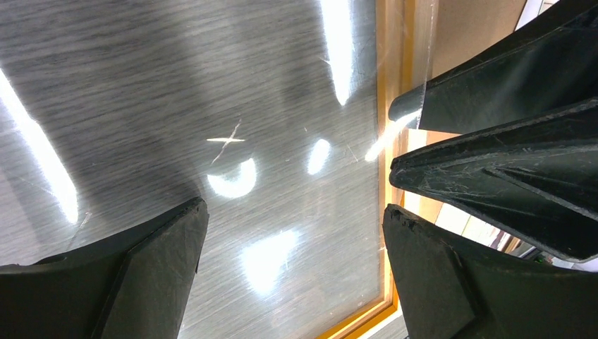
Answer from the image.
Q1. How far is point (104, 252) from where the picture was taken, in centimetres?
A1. Approximately 8.0 centimetres.

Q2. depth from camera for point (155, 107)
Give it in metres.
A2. Approximately 0.119 metres.

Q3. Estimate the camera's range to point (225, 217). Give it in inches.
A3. Approximately 6.4 inches.

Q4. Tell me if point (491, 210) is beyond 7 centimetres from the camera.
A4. Yes.

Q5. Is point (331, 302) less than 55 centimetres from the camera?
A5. Yes.

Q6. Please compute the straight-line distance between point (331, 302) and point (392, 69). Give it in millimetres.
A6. Approximately 196 millimetres.

